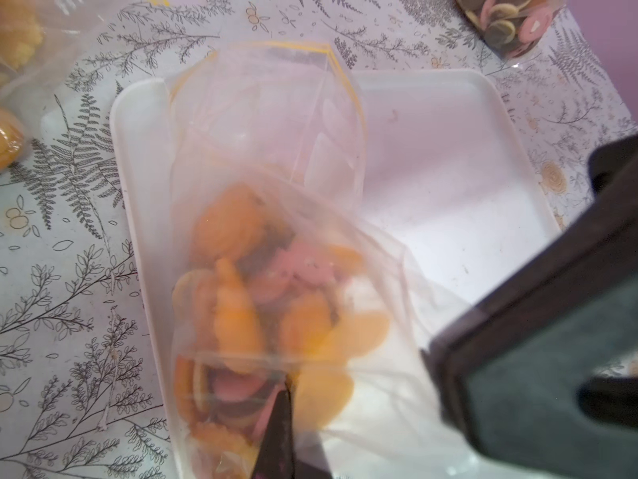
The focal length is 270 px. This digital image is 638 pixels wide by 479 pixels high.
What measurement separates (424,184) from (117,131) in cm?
25.1

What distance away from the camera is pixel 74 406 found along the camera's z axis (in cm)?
13.1

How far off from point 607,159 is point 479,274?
175mm

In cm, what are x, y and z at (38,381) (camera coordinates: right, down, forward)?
(-15.2, 7.2, 12.8)

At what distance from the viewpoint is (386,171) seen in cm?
24.8

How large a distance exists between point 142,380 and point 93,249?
0.08 metres

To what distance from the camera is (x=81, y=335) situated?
0.14 metres

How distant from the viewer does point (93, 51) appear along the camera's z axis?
0.18 m

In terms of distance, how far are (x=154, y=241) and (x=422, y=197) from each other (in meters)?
0.22

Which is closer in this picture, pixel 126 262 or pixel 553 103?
pixel 126 262

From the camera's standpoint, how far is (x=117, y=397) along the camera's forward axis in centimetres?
13.9

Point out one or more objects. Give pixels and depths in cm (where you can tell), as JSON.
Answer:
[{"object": "tray", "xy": [438, 174], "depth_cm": 27.0}, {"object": "ziploc bag", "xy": [264, 136]}]

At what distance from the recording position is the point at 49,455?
0.401 ft

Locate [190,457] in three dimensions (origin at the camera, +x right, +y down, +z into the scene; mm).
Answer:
(-72, 115, 140)

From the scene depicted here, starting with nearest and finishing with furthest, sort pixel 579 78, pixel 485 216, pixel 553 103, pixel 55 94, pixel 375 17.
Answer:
pixel 55 94 → pixel 485 216 → pixel 375 17 → pixel 553 103 → pixel 579 78

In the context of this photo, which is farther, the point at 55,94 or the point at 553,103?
the point at 553,103

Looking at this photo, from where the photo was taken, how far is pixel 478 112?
0.32m

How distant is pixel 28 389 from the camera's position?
0.413 ft
